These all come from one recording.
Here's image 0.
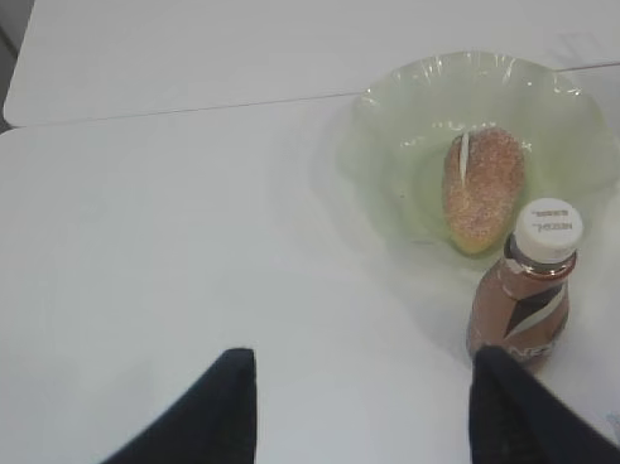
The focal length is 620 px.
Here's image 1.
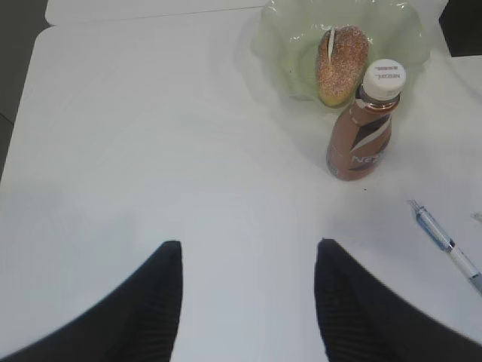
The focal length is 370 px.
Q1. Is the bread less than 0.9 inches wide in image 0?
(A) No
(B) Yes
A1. A

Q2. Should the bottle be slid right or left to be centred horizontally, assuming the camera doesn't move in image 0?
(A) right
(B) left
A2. B

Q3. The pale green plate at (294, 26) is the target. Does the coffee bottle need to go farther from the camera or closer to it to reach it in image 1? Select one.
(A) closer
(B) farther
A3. B

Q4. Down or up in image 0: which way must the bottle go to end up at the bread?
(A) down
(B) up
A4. B

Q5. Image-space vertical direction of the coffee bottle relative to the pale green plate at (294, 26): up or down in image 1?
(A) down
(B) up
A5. A

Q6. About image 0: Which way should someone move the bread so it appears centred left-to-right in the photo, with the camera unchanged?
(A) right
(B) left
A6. B

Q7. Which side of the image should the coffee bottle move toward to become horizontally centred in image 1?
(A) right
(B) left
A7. B

